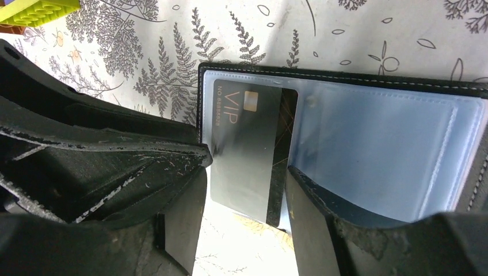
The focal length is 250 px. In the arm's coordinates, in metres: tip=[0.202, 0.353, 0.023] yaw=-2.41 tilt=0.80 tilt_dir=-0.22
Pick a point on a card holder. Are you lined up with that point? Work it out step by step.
Card holder: at (388, 130)
Where the gripper would land, going straight down: (251, 167)
Offset right in the image ≈ 0.071 m
Offset up in the image ≈ 0.030 m
Image right, in the arm's axes = (cos(yaw), sin(yaw)) = (cos(-2.41), sin(-2.41)) = (-0.744, -0.668)
Image up, in the arm's axes = (-sin(yaw), cos(yaw)) = (0.668, -0.744)
Move = offset right × image right + offset up × image up = 0.071 × (-0.744, -0.668) + 0.030 × (0.668, -0.744) = (-0.033, -0.070) m
Target = tip + move = (0.202, 0.353) + (-0.033, -0.070) = (0.169, 0.283) m
Length of the move = √((-0.033)² + (-0.070)²) = 0.077 m
Lined up (within 0.02 m)? 0.077 ≥ 0.02, so no
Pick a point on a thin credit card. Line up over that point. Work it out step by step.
Thin credit card: at (255, 107)
Where the gripper would land, going straight down: (251, 167)
Offset right in the image ≈ 0.002 m
Offset up in the image ≈ 0.037 m
Image right, in the arm's axes = (cos(yaw), sin(yaw)) = (cos(-2.41), sin(-2.41)) = (-0.744, -0.668)
Image up, in the arm's axes = (-sin(yaw), cos(yaw)) = (0.668, -0.744)
Move = offset right × image right + offset up × image up = 0.002 × (-0.744, -0.668) + 0.037 × (0.668, -0.744) = (0.023, -0.029) m
Target = tip + move = (0.202, 0.353) + (0.023, -0.029) = (0.225, 0.324) m
Length of the move = √(0.023² + (-0.029)²) = 0.037 m
Already lined up (within 0.02 m)? 0.037 ≥ 0.02, so no
